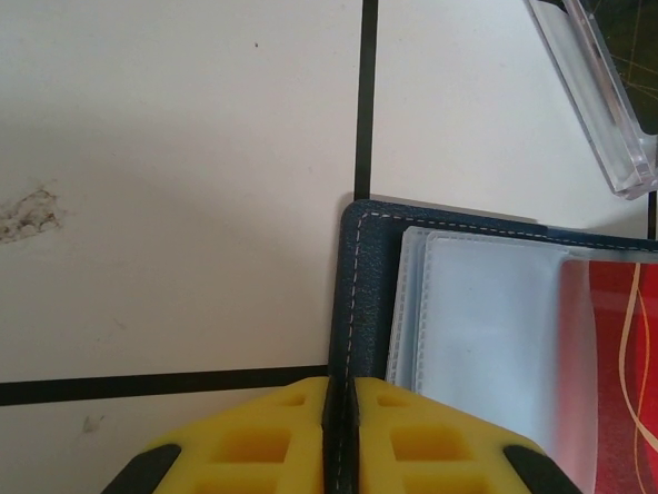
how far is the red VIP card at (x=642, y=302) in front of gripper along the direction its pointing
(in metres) Looks like 0.023 metres.
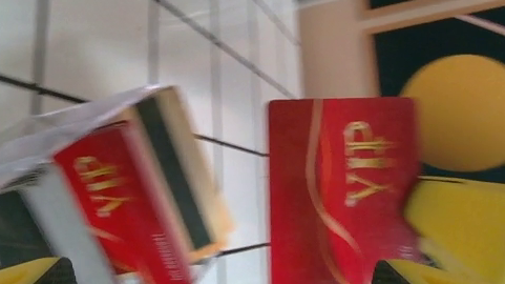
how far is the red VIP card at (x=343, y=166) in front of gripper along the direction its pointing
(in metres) Looks like 0.056 metres.
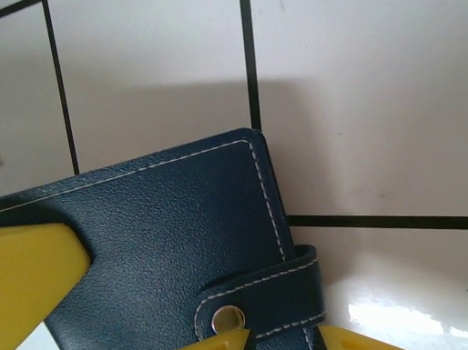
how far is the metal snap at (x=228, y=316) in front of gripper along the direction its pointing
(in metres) Looks like 0.009 metres.
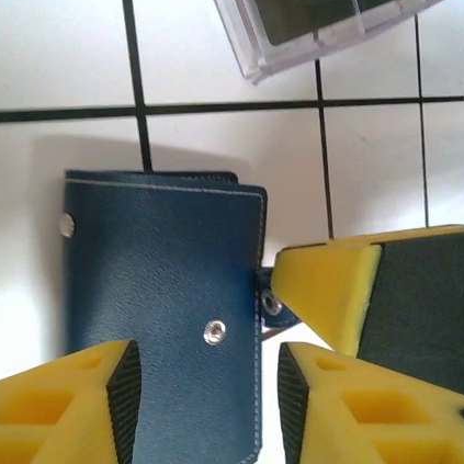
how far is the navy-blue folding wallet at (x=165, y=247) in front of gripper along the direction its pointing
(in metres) Looks like 0.049 metres.
